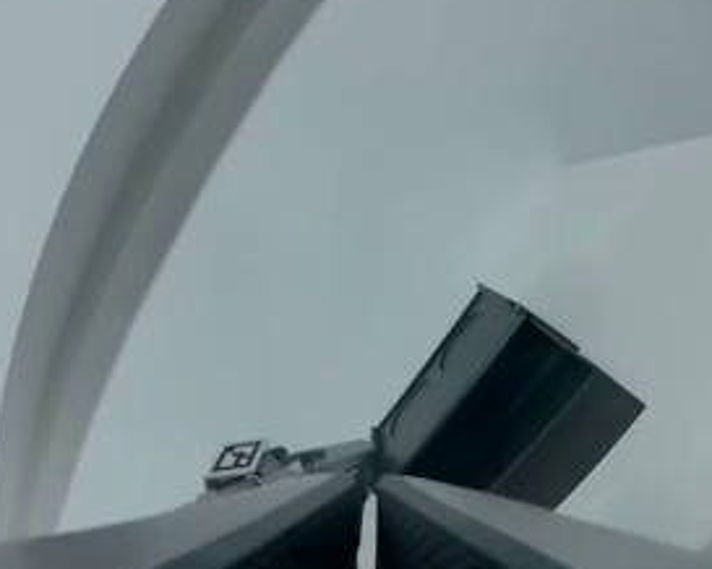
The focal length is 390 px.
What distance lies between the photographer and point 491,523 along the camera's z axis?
7.3 centimetres

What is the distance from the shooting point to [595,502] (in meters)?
0.222

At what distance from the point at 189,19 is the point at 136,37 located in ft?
0.353

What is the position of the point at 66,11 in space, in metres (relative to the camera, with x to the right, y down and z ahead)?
(-0.523, -0.490, 0.534)

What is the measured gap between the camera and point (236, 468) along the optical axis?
1.293ft

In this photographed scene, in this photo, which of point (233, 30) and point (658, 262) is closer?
point (658, 262)

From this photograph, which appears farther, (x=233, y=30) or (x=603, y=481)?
(x=233, y=30)

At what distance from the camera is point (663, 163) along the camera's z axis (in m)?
0.357

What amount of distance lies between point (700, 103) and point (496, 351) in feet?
2.580

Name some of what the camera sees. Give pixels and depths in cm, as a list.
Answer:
- box (507,398): 35.5 cm

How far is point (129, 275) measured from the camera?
75.0 cm

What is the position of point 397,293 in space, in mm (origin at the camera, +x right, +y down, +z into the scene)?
(77, 17, 718)

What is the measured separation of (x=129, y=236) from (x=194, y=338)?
0.247 m

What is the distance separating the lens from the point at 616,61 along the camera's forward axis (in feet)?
2.045

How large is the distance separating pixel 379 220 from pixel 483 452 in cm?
44.9

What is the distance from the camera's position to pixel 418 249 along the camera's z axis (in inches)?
27.71

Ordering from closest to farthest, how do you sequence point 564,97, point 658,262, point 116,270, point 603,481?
1. point 603,481
2. point 658,262
3. point 564,97
4. point 116,270

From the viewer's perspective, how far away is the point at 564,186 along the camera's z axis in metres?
0.585
